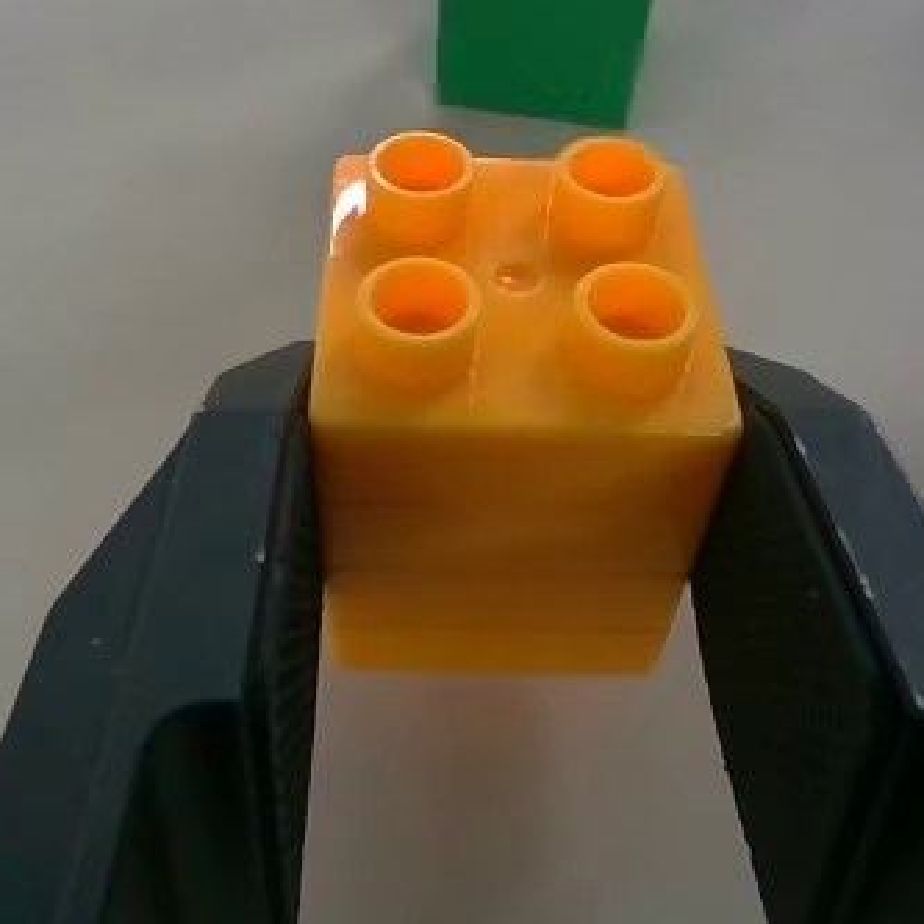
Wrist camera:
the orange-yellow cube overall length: 46 millimeters
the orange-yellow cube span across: 31 millimeters
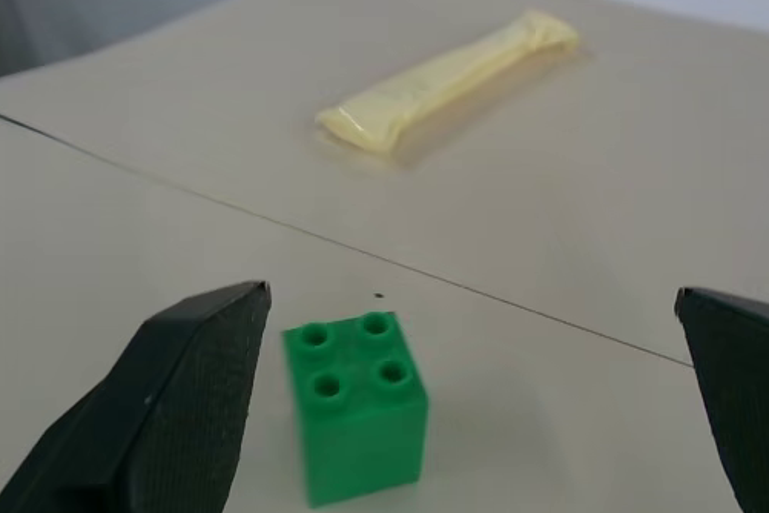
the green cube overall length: 46 millimeters
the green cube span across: 30 millimeters
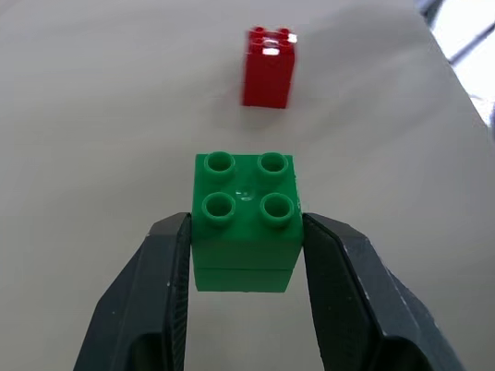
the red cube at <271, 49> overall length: 45 millimeters
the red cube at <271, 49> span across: 29 millimeters
